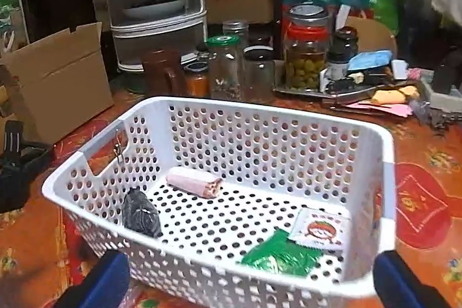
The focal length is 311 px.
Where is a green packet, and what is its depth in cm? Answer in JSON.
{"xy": [280, 256], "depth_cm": 30.8}
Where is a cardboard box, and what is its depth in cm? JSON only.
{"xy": [58, 80], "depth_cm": 51.0}
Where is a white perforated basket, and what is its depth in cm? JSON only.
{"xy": [387, 182], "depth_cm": 23.8}
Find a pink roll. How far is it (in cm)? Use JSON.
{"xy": [194, 180], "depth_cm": 39.5}
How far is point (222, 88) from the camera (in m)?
0.587
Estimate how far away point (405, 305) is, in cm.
8.2
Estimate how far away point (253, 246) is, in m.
0.332
